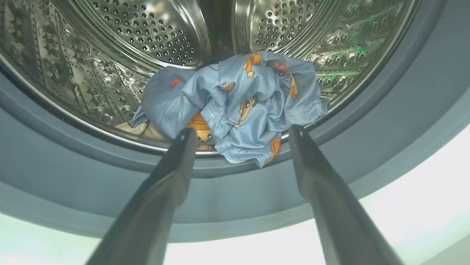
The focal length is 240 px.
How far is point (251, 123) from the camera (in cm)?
23.1
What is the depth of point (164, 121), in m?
0.261
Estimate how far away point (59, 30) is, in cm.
33.9
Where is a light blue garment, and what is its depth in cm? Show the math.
Position in the image: (255, 93)
Edge pixels: (216, 150), (250, 55)
Size in pixels = sqrt((250 - 216)^2 + (150 - 55)^2) = 101 px
Real size ≈ 9.7 cm
Distance = focal length * real size / size in pixels = 240 * 9.7 / 101 = 23.0 cm
